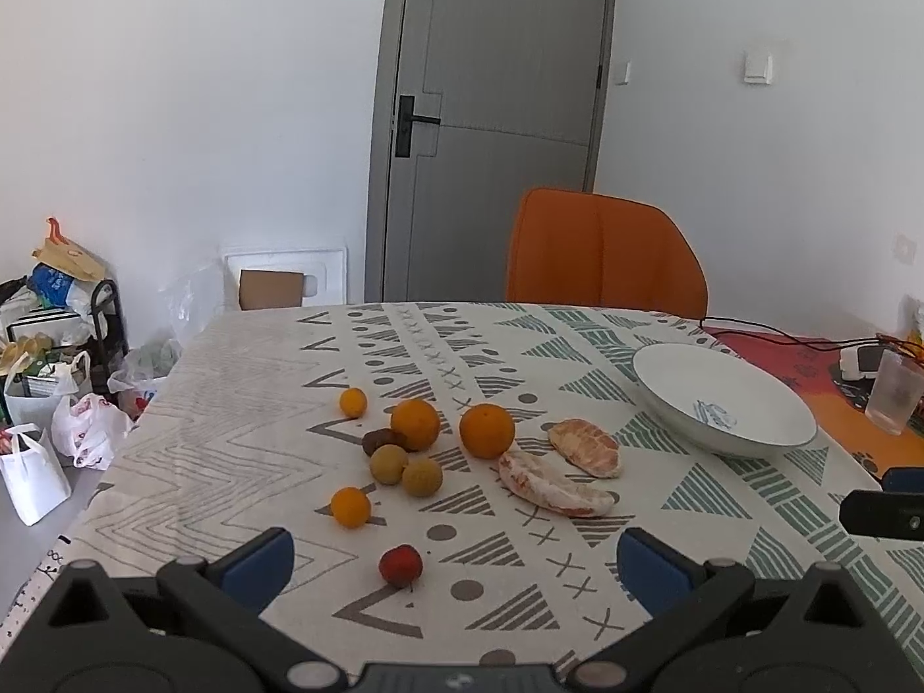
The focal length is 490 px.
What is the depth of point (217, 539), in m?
0.269
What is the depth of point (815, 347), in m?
0.772
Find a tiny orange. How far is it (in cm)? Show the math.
Location: (486, 425)
Endpoints: (470, 408), (503, 452)
Span in pixels = sqrt((503 - 470)^2 + (452 - 408)^2) = 55 px
Actual span: about 4.1 cm
Depth = focal length * actual span / span in pixels = 490 * 4.1 / 55 = 36.5 cm
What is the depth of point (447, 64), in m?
1.440
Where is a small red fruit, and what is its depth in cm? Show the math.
Location: (402, 562)
Endpoints: (382, 576), (421, 556)
Span in pixels = sqrt((421 - 382)^2 + (576 - 556)^2) = 44 px
Actual span: about 2.4 cm
Depth = focal length * actual span / span in pixels = 490 * 2.4 / 44 = 26.7 cm
